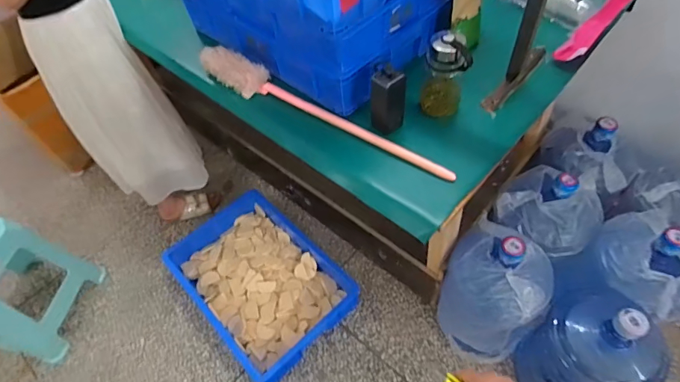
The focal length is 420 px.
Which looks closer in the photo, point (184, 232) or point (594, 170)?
point (594, 170)

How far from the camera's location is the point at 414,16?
2.882ft

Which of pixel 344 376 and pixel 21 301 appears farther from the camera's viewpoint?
pixel 21 301

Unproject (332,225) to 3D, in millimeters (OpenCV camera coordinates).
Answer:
(-25, 117, 1433)

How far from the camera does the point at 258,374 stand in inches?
48.95

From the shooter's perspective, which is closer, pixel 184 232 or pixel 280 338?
pixel 280 338

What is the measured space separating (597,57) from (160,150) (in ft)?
4.467

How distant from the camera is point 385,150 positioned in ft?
2.737

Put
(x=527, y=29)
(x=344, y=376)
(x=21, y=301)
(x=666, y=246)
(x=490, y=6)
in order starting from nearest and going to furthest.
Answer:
(x=527, y=29), (x=666, y=246), (x=490, y=6), (x=344, y=376), (x=21, y=301)

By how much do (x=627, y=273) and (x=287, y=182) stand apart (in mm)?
997

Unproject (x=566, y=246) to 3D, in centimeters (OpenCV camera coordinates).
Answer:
(55.7, 13.6, 103.6)

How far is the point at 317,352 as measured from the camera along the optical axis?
128.6 cm

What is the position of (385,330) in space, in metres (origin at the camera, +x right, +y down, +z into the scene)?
(0.140, 0.434, 1.303)

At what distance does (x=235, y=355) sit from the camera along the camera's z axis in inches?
49.56

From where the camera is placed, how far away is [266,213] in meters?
1.528

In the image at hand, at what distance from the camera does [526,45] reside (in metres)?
0.822

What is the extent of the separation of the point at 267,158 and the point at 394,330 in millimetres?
694

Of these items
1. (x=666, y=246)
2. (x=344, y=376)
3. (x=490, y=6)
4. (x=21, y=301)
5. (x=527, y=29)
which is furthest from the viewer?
(x=21, y=301)

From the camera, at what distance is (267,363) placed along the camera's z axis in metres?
1.260

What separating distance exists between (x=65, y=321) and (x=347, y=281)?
3.066 feet

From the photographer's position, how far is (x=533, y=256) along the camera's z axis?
997 mm

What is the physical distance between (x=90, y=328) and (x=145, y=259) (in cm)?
27.4

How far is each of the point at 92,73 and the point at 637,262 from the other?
1411 mm
